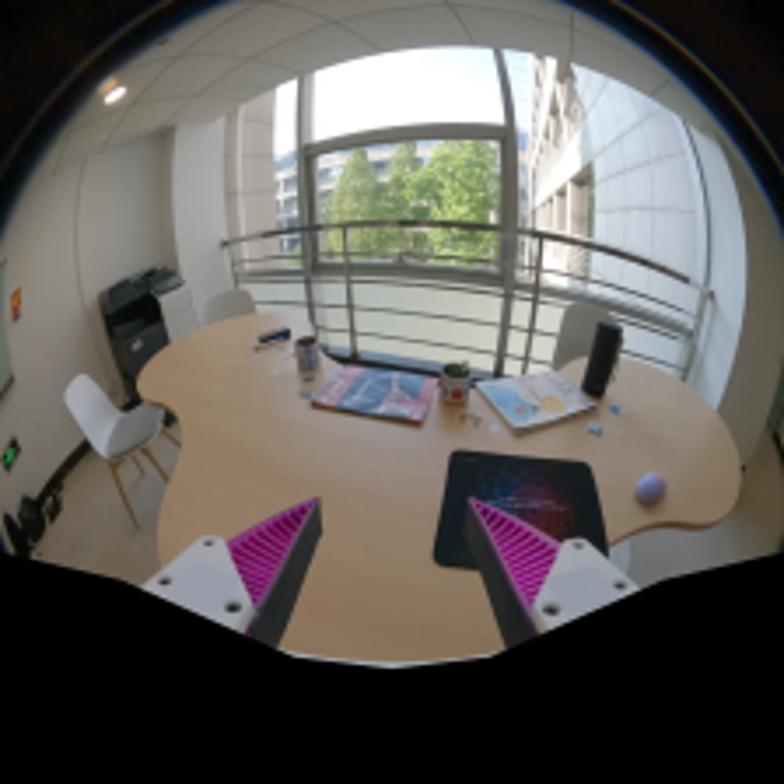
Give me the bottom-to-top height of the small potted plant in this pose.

92 mm

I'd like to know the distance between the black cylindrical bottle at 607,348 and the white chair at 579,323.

757 mm

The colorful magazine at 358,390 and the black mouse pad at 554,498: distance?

525 mm

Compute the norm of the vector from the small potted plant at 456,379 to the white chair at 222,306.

1696 mm

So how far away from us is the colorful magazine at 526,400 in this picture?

710 mm

